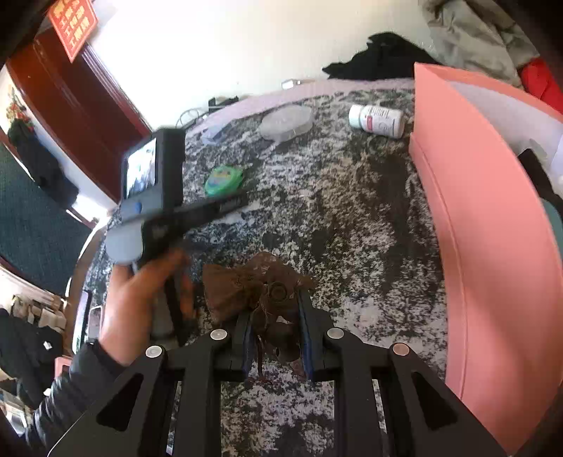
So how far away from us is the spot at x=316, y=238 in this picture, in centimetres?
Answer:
22.9 cm.
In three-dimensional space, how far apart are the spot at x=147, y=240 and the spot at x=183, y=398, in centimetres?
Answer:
13.7 cm.
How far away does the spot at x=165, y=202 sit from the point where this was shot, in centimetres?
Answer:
18.2 cm.
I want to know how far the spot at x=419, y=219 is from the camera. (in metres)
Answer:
0.195 m.
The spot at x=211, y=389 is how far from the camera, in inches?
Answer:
2.0 in.
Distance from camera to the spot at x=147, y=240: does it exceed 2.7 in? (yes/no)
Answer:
Yes.
